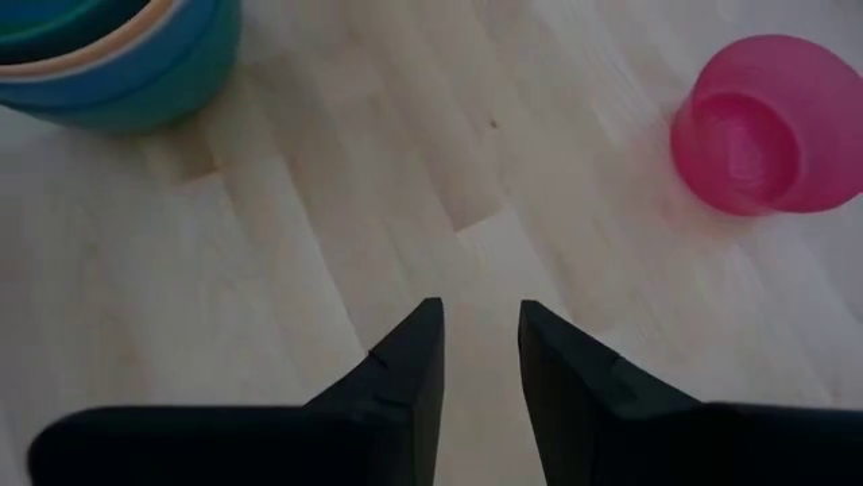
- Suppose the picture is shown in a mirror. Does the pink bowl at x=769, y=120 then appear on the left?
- yes
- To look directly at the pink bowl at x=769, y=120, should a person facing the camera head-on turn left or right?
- left
